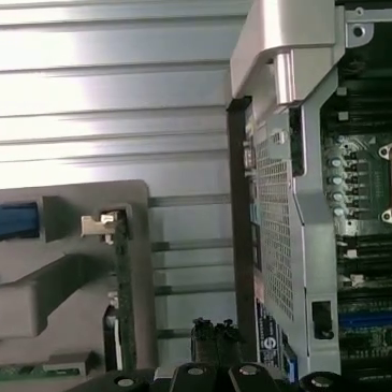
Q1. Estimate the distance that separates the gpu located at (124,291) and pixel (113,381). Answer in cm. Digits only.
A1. 21.4

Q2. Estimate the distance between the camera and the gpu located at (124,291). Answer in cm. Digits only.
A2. 30.9

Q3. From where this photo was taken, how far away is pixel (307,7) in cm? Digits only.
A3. 21.1

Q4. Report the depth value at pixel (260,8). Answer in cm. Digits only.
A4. 21.9

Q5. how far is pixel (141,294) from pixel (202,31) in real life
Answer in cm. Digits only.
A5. 23.9

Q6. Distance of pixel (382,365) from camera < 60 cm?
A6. yes

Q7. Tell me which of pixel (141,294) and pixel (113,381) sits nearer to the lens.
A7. pixel (113,381)

